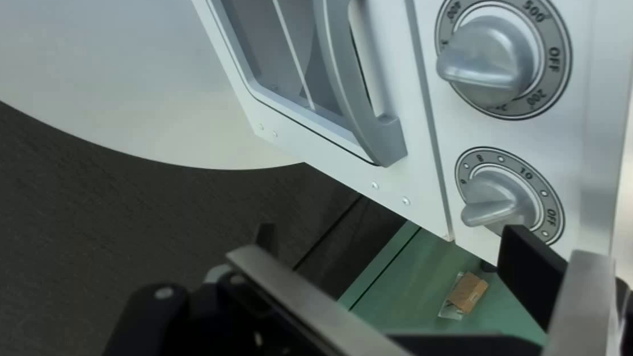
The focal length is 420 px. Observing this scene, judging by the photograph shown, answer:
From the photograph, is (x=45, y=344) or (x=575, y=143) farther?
(x=45, y=344)

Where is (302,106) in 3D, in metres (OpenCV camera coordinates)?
(-0.012, -0.062, 0.360)

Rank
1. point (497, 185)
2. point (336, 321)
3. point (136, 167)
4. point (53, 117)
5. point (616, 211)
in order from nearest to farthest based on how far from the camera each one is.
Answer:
point (336, 321) < point (616, 211) < point (497, 185) < point (53, 117) < point (136, 167)

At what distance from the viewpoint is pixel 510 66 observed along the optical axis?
152mm

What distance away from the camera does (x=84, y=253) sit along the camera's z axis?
119.2 cm

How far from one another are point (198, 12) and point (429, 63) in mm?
330

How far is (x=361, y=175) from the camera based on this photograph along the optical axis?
0.32 metres

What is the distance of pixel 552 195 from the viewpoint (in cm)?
17.9

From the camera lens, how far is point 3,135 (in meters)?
0.99

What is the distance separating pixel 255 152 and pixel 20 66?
0.884ft

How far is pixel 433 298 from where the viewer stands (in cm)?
159.1

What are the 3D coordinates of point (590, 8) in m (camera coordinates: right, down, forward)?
(0.082, -0.050, 0.125)

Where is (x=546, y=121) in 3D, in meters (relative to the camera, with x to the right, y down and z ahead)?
(0.088, -0.022, 0.161)

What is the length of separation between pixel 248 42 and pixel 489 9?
265 millimetres

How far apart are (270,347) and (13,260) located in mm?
1288

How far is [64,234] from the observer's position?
1145 mm

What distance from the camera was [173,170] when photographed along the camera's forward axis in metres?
1.27

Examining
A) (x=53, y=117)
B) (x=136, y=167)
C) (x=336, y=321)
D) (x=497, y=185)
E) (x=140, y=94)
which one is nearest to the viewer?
(x=336, y=321)

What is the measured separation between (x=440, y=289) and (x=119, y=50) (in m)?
1.46

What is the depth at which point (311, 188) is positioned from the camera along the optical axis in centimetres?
161.1

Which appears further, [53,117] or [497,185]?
[53,117]

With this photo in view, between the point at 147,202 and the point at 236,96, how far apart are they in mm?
873
